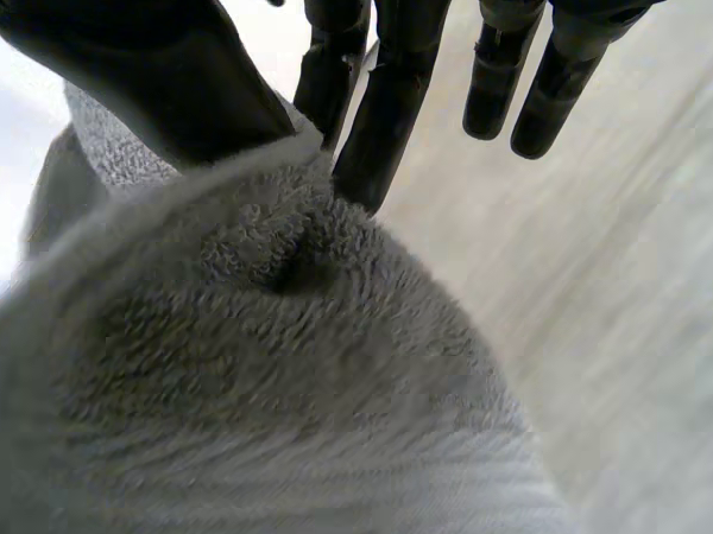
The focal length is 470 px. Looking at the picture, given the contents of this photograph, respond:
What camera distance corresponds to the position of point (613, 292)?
0.570 meters

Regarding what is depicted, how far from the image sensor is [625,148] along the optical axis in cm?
62.3

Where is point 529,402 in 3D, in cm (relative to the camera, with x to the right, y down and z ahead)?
(21.0, 16.5, 57.4)

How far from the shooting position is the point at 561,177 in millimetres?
652

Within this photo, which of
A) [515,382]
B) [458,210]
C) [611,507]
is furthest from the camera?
[458,210]

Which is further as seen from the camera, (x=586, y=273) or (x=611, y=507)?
(x=586, y=273)

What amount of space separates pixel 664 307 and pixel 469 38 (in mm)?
554

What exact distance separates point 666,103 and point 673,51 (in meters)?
0.084

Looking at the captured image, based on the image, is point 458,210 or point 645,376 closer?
point 645,376

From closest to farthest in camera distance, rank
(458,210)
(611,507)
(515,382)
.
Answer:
(611,507) → (515,382) → (458,210)

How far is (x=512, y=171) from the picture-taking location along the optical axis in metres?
0.694

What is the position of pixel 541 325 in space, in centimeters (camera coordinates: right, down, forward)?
(23.4, 7.4, 59.7)

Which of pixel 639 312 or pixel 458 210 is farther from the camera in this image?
pixel 458 210

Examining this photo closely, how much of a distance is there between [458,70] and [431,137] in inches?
5.38

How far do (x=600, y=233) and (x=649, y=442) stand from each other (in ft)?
0.822

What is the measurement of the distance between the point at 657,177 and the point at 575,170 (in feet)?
0.321

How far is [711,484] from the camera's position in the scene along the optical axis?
46.6 centimetres

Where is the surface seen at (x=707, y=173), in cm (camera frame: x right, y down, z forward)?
(42.3, -11.3, 56.4)

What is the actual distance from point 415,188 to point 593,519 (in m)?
0.505

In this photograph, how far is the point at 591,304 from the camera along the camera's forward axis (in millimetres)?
577

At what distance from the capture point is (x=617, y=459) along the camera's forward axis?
509 mm

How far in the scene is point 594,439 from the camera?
525mm

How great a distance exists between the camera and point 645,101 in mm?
631
